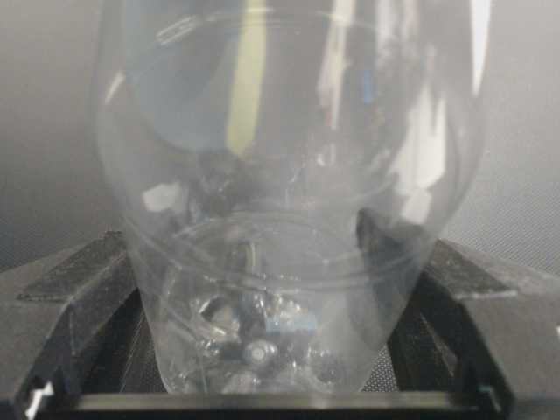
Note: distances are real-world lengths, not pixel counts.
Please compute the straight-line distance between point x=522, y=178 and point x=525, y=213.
1.1 cm
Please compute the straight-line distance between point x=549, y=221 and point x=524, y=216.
0.7 cm
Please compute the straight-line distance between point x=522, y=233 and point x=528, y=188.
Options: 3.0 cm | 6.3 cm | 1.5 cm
1.5 cm
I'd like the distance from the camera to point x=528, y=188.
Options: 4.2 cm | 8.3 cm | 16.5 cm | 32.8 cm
16.5 cm
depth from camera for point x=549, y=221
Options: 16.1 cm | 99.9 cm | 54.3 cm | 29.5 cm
16.1 cm
